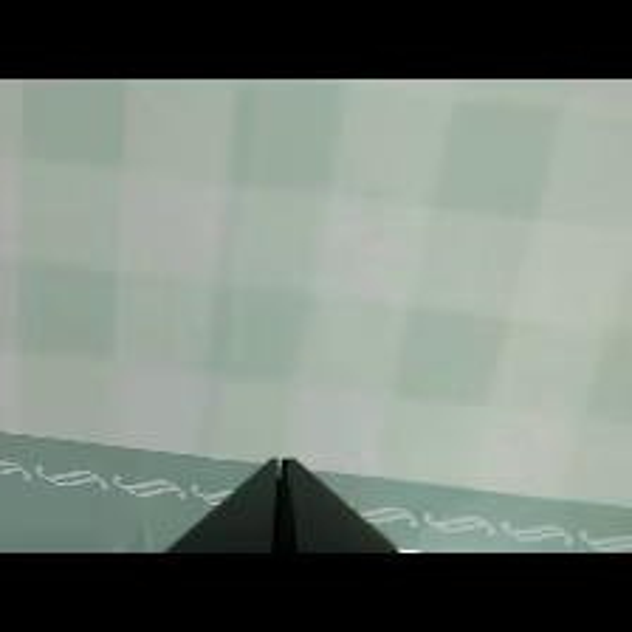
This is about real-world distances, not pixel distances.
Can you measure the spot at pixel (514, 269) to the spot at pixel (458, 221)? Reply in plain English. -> The straight-line distance between the spot at pixel (514, 269) and the spot at pixel (458, 221) is 1.2 inches.
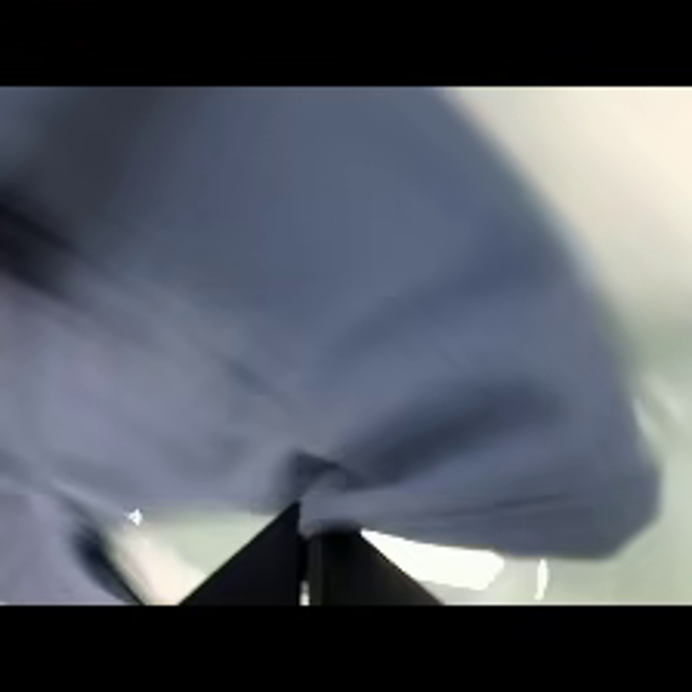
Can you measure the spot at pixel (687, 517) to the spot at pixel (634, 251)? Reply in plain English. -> The straight-line distance between the spot at pixel (687, 517) and the spot at pixel (634, 251) is 2.5 inches.
